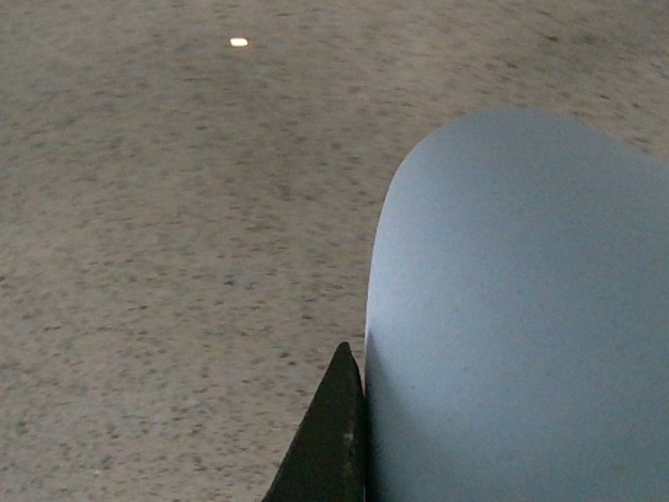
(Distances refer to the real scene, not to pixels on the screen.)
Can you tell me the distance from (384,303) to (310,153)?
0.555ft

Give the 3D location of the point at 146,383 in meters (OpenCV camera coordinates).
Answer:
(-0.087, 0.061, 0.265)

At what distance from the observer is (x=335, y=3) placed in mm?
255

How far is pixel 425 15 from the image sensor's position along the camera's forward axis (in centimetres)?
25.3

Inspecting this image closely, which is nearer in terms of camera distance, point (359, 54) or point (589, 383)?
point (589, 383)

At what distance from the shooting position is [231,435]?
26.3cm

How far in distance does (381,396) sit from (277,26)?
21.4cm

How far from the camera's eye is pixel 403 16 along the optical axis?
0.253 meters

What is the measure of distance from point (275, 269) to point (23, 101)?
0.143m

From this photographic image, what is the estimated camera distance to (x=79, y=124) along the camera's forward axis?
263 mm

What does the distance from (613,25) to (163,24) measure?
19.6 centimetres

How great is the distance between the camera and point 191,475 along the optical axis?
10.43 inches

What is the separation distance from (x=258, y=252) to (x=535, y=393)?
20.4 cm

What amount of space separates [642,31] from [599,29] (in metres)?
0.017

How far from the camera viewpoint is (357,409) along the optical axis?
8.1 cm

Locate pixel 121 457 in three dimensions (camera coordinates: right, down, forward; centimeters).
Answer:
(-10.0, 9.7, 26.7)

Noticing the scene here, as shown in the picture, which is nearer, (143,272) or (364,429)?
(364,429)

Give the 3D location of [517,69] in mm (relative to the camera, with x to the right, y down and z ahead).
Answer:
(78, -78, 251)

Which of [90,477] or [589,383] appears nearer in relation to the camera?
[589,383]

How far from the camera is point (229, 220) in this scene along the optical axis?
0.260 metres

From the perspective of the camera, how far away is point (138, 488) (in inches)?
10.49
